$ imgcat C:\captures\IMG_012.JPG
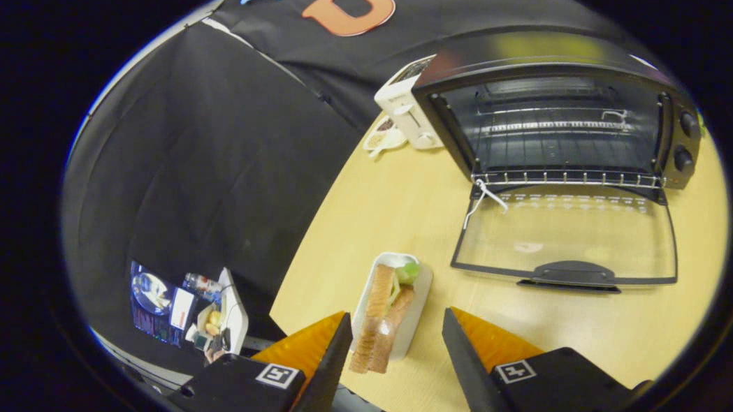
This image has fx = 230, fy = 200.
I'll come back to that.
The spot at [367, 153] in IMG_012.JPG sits 653 mm from the camera.
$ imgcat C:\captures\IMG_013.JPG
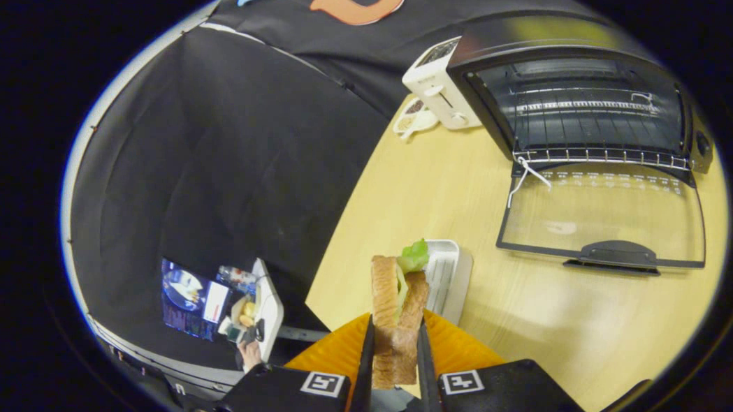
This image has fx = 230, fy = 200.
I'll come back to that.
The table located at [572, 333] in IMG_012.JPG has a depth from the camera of 120 mm.
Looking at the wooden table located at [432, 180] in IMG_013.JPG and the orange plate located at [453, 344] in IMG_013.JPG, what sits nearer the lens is the orange plate.
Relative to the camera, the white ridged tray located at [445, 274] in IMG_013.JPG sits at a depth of 276 mm.
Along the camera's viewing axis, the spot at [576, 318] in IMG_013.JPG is 127 mm out.
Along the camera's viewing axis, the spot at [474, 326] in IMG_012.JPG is 96 mm out.
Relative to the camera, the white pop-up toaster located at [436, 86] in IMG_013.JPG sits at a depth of 308 mm.
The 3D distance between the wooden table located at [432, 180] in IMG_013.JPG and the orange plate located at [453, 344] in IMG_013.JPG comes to 364 mm.
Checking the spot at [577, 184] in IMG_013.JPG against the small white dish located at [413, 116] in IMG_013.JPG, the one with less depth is the spot at [577, 184] in IMG_013.JPG.
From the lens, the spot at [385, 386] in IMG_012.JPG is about 210 mm away.
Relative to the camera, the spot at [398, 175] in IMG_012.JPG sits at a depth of 479 mm.
